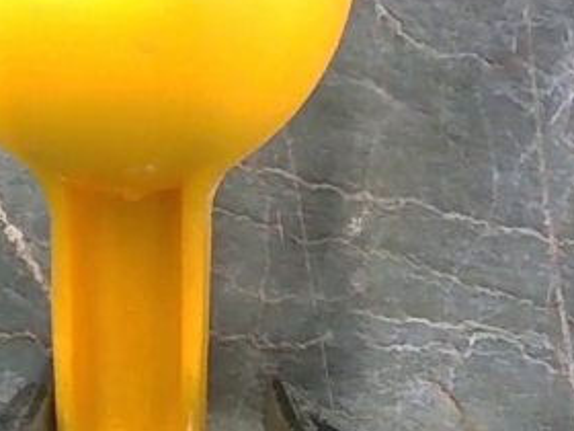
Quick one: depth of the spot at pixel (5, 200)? about 0.139 meters
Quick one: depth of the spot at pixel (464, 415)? about 0.156 meters
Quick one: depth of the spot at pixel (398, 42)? about 0.139 meters
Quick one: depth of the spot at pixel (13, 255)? about 0.141 meters
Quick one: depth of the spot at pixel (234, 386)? about 0.150 meters
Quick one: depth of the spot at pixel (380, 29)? about 0.139 meters
